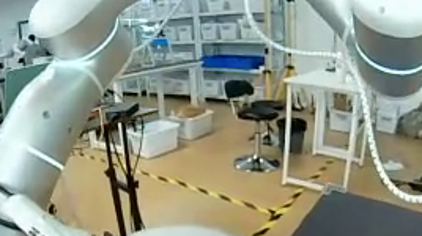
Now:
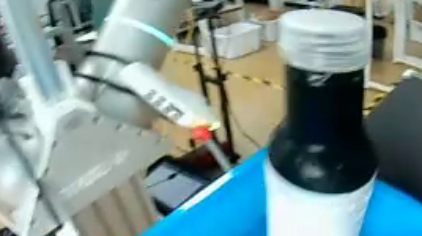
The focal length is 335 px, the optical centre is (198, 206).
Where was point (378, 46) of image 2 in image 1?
[297, 140]
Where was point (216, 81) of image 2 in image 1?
[127, 188]
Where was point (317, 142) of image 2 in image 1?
out of view
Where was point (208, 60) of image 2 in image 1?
[122, 164]
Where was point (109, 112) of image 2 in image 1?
out of view
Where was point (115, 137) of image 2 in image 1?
out of view
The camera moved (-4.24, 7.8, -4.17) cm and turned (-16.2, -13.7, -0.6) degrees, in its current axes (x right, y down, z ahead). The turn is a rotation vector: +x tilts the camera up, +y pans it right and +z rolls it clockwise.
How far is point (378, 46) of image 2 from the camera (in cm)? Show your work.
Match in image 1: (297, 140)
Lens distortion: too large to triangulate
Depth by eye ≈ 220.2 cm
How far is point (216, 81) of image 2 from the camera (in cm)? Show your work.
Match in image 1: (127, 188)
Lens distortion: too large to triangulate
Depth by eye ≈ 133.6 cm
